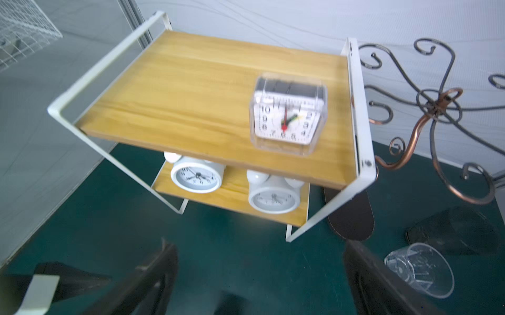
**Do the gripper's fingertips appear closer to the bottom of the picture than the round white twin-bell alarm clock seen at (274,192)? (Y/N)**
Y

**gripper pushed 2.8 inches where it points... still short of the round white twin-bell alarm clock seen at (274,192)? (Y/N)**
Y

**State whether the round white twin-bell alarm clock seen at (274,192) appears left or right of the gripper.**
right

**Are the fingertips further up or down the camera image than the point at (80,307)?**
up

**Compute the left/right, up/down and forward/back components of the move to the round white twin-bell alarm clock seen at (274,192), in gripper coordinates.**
right by 0.9 inches, down by 3.1 inches, forward by 6.1 inches

